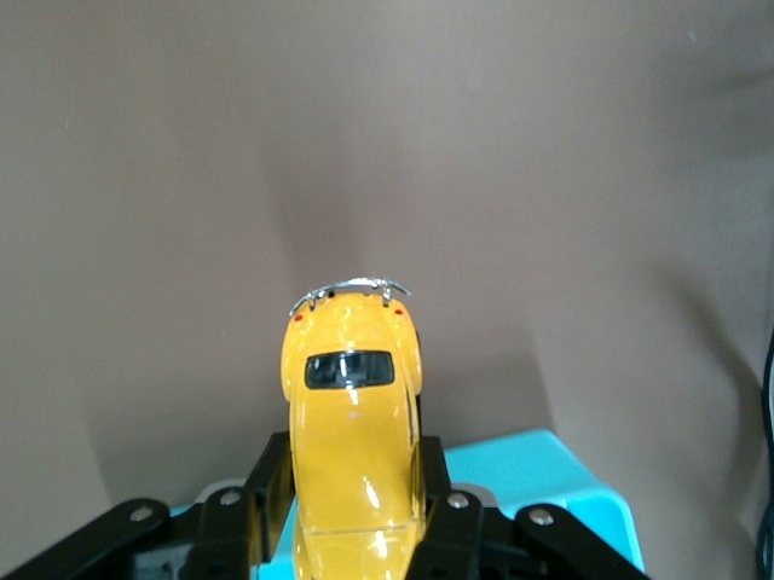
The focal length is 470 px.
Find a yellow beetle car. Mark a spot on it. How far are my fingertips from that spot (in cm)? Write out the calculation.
Where the fingertips would meet: pixel (359, 462), depth ≈ 16.4 cm
Yellow beetle car: pixel (351, 349), depth ≈ 14.5 cm
Forward = object depth − fingertip depth = 14.5 − 16.4 = -1.9 cm
Right of the fingertips ≈ -0.1 cm
Down from the fingertips ≈ -4.2 cm
Straight-line distance = √(forward² + right² + down²) = √((-1.9)² + (-0.1)² + (-4.2)²) = 4.6 cm
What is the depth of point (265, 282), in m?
0.324
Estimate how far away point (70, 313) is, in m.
0.337
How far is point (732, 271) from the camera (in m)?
0.301
